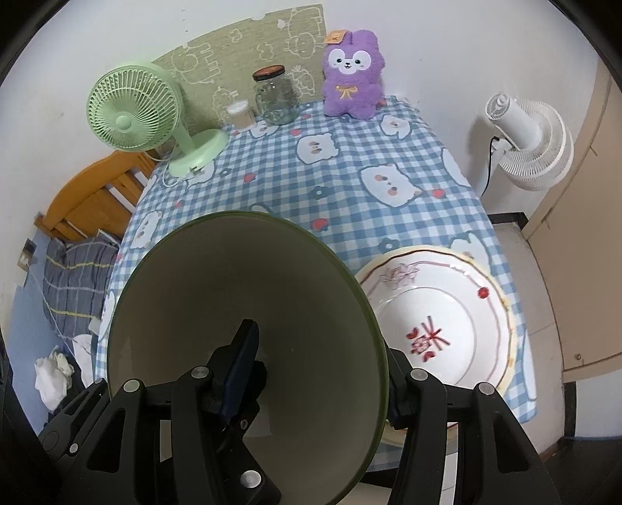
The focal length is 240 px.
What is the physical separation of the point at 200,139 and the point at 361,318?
2.058 feet

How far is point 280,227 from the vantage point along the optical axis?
86 mm

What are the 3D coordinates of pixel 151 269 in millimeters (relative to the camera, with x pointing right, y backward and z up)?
(-79, -102, -1)

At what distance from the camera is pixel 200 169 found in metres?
0.469

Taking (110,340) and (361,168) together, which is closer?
(110,340)

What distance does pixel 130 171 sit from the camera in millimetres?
593

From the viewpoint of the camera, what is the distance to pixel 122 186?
2.033ft

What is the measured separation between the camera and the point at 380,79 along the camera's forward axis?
449 millimetres

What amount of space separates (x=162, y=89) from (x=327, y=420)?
486 mm

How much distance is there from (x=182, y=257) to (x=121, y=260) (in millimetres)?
449

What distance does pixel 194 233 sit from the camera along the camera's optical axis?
0.100 meters

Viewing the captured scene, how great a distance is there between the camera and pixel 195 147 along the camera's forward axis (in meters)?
0.489

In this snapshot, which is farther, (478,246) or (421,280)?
(478,246)

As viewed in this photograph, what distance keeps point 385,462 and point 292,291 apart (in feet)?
0.759

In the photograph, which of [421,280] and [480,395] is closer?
[480,395]

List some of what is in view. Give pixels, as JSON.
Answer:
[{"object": "white fan", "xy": [528, 140]}]

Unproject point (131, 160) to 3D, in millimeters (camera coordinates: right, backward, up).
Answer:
(-548, -532, 328)

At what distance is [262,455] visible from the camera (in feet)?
0.309
